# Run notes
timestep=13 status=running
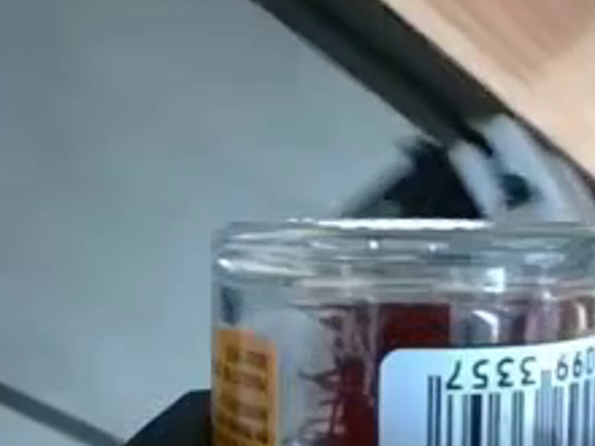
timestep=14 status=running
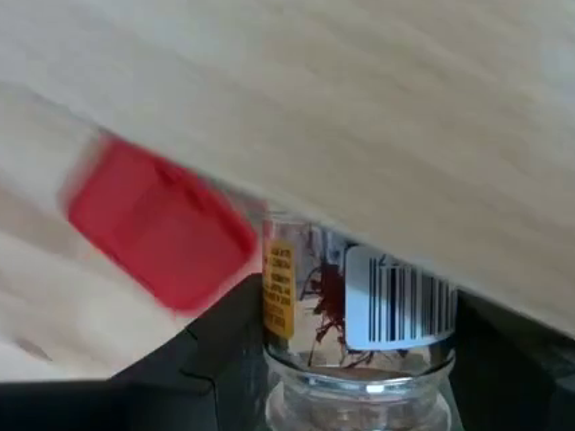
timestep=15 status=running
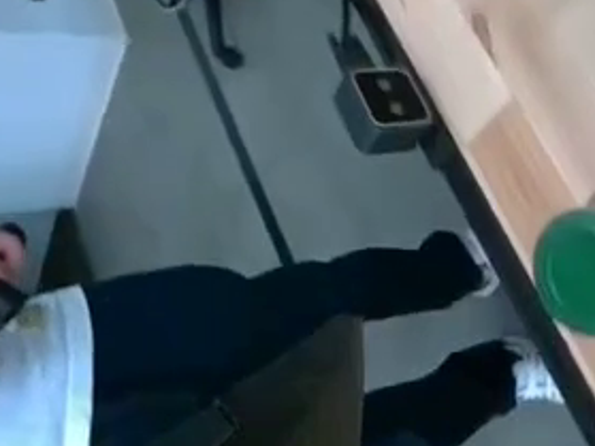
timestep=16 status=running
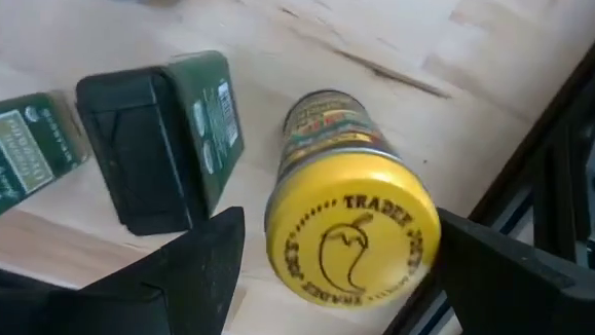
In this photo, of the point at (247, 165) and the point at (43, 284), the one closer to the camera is the point at (247, 165).
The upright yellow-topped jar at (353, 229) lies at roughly 8.8 cm from the camera.
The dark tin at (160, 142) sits 10.8 cm from the camera.
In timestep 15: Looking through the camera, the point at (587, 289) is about 22.2 cm away.
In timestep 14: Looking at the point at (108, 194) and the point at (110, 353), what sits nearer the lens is the point at (108, 194).
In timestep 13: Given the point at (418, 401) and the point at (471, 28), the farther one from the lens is the point at (471, 28).
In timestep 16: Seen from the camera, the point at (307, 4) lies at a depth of 16.7 cm.
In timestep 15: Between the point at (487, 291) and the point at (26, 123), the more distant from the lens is the point at (26, 123).
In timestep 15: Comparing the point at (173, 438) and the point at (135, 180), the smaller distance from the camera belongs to the point at (173, 438).
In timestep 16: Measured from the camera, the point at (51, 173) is 16.6 cm away.
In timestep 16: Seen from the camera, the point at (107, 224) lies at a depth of 21.8 cm.
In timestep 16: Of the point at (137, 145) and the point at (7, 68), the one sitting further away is the point at (7, 68).
